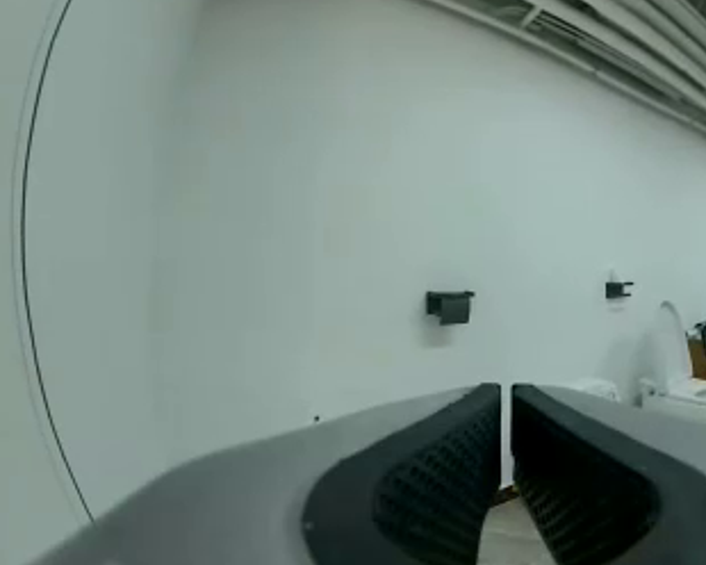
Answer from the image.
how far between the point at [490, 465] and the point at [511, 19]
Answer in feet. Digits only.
6.7
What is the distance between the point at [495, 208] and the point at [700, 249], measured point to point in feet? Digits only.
7.0
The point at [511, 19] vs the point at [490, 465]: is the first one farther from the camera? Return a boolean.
true
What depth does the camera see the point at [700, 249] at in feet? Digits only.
6.0
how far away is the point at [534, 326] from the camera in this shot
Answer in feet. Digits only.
5.0
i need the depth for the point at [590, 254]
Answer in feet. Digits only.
5.2
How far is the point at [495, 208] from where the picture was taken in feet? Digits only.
4.8
